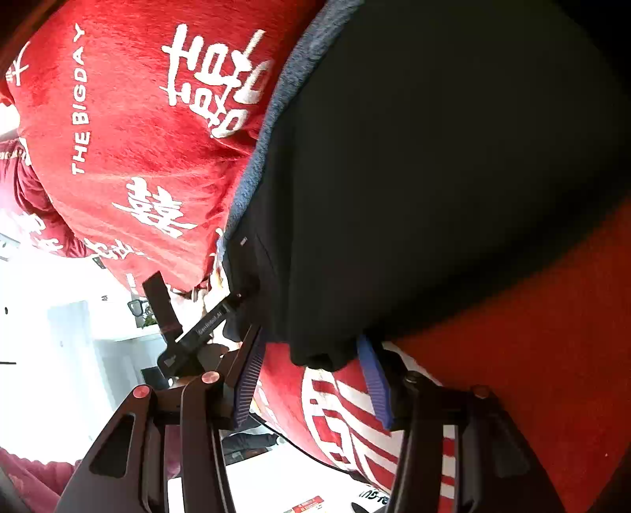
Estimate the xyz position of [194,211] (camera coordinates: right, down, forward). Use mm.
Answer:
(-219, -108, 420)

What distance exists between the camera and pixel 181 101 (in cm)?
21.7

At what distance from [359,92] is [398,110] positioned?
1.06 inches

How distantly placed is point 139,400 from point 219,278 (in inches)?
21.53

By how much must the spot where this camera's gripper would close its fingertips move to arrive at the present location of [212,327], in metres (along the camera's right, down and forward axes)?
(-0.108, 0.029, 0.119)

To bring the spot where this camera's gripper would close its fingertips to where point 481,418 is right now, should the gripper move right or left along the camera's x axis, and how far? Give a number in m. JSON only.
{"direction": "right", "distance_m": 0.054}

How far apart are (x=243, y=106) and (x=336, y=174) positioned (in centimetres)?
17.8

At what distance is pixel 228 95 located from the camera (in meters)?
0.20

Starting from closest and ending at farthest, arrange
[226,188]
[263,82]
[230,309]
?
1. [263,82]
2. [230,309]
3. [226,188]

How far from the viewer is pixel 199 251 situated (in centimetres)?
60.0

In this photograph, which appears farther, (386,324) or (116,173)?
(116,173)

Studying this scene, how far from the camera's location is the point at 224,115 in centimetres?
22.9

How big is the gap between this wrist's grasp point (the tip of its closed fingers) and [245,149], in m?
0.27

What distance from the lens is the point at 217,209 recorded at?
0.46 meters

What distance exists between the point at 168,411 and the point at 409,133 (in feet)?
0.47

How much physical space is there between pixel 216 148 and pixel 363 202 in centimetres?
26.9

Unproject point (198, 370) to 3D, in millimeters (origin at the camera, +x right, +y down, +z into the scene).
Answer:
(-120, 111, 228)

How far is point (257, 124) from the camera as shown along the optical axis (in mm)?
271

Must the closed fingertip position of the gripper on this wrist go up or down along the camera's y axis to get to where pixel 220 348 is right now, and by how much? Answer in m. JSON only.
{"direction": "down", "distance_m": 0.054}

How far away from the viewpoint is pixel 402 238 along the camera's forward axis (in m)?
0.10

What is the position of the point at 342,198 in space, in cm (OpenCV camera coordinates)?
(1.7, -3.6, 12.1)

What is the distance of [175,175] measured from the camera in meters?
0.32

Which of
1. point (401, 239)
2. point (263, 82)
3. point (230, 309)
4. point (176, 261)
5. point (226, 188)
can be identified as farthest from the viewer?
point (176, 261)

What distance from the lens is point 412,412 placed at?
64 millimetres

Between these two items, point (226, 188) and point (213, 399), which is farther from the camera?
point (226, 188)

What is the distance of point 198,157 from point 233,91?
0.13 meters

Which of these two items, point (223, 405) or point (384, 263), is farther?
point (384, 263)
